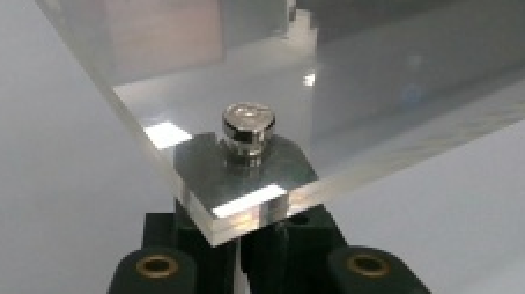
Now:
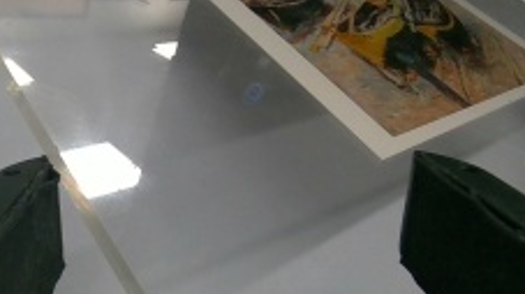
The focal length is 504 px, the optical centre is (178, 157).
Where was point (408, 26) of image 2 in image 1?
out of view
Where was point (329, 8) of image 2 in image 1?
out of view
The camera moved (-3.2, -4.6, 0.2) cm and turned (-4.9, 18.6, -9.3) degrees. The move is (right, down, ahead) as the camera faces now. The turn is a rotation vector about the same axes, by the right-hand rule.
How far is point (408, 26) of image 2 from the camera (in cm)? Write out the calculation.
Same point in image 1: out of view, so can't triangulate
Estimated depth ≈ 20.9 cm
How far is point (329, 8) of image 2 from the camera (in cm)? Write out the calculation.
Same point in image 1: out of view, so can't triangulate
Estimated depth ≈ 19.4 cm
